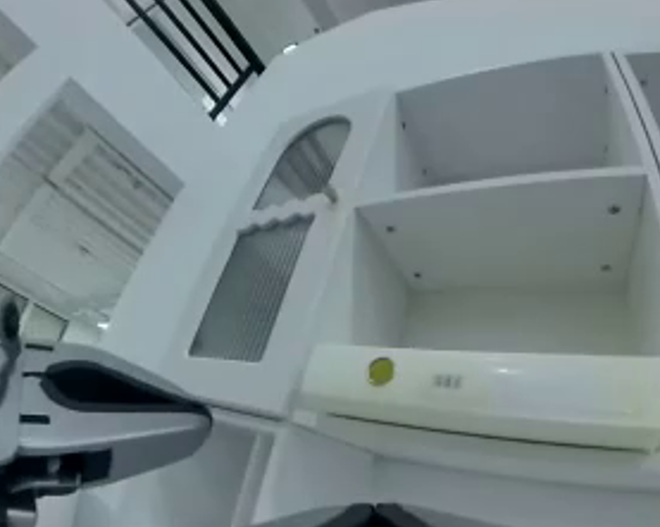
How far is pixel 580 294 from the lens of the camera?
0.492 m

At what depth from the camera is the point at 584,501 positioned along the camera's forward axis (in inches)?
12.96

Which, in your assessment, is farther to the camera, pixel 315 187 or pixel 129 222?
pixel 129 222

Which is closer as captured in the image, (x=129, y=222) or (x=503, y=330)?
(x=503, y=330)

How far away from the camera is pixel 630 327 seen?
0.413 meters

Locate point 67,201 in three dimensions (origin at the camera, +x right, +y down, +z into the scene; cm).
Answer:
(-207.5, -55.4, 262.2)

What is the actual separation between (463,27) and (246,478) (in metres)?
1.720

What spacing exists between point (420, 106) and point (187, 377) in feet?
2.103

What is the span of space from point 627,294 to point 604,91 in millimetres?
363

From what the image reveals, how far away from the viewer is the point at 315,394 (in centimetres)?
33.7

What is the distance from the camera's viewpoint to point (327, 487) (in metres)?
0.398

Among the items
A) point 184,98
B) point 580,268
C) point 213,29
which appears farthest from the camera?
point 213,29

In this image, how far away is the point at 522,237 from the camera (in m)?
0.467

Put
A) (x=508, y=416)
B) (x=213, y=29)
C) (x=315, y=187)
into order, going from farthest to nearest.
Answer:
1. (x=213, y=29)
2. (x=315, y=187)
3. (x=508, y=416)

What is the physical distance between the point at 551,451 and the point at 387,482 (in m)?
0.327

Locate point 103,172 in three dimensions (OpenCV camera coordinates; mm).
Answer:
(-1524, -649, 2297)

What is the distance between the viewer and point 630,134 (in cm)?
37.9

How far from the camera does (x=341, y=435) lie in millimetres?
386

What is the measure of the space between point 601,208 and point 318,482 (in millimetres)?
492

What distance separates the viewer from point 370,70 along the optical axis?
4.783ft

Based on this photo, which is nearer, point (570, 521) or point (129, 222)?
point (570, 521)

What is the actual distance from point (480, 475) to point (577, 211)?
38.5cm

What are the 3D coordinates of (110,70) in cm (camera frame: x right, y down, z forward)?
(-112.2, -101.6, 168.1)
